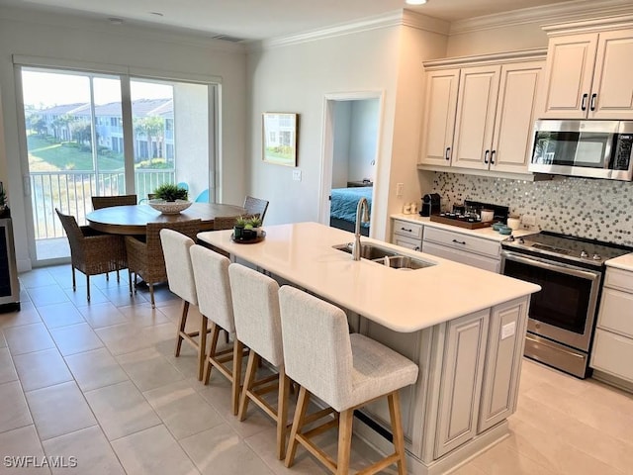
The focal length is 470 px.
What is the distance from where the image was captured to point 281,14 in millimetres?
4566

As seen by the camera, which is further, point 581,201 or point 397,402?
point 581,201

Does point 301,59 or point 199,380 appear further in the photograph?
point 301,59

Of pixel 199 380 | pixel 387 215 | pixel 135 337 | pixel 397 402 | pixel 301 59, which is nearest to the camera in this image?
pixel 397 402

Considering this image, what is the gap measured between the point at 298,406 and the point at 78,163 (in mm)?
4878

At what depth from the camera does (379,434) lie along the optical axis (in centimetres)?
254

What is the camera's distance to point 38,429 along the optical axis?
260 cm

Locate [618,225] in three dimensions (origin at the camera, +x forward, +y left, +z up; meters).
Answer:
(3.68, -2.36, 0.10)

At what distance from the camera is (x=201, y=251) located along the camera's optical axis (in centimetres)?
279

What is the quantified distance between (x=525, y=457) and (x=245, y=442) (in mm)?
1515

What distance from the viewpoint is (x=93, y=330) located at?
389 cm

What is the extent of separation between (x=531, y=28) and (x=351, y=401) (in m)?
3.62

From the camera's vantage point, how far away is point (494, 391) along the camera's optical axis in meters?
2.54

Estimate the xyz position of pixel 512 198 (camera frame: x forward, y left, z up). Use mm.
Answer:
(4379, -1821, 362)

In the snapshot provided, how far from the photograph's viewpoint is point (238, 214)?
196 inches

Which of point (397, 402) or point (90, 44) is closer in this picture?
point (397, 402)

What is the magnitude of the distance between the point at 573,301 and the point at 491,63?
209cm

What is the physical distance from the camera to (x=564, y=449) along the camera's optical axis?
2.63 m

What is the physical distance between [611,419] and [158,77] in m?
5.72

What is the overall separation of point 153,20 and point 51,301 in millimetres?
3114

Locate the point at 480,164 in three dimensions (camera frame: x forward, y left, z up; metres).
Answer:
(4.25, -1.47, 0.65)

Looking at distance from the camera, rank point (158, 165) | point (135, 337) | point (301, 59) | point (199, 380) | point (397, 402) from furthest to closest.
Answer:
point (158, 165) → point (301, 59) → point (135, 337) → point (199, 380) → point (397, 402)

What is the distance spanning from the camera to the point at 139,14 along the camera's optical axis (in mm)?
4848
